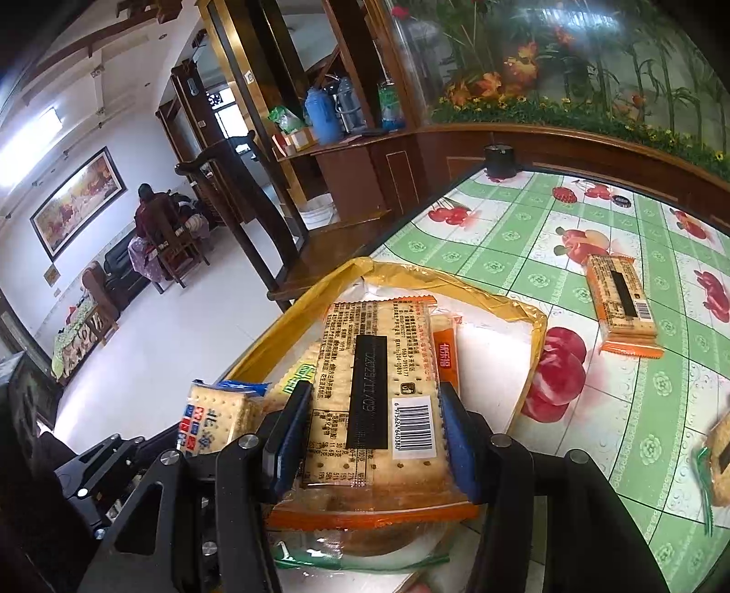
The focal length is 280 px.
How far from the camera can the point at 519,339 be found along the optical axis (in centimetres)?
19.4

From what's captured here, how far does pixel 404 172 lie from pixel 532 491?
1.445m

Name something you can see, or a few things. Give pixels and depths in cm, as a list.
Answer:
- green flowered tablecloth (563, 283): 22.9 cm
- orange-edged cracker pack (374, 397): 10.8 cm

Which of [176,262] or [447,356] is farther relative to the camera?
[176,262]

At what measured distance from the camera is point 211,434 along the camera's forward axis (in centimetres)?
13.2

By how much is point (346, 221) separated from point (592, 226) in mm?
960

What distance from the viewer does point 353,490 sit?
8.1 centimetres

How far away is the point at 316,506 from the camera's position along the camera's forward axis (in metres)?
0.079

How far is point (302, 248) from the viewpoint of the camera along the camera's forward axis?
1.043 meters

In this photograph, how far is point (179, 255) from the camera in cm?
256.7

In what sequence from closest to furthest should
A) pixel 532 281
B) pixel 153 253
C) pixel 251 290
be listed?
pixel 532 281 < pixel 251 290 < pixel 153 253

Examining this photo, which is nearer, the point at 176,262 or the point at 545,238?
the point at 545,238

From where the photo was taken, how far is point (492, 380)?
0.187 m

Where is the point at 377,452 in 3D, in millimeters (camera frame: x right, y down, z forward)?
(2, 49, 91)

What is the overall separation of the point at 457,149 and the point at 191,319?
2.222 m

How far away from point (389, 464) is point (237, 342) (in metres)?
1.699

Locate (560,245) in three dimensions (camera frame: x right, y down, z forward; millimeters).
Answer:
(219, -80, 268)

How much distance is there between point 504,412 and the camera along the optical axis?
167 mm
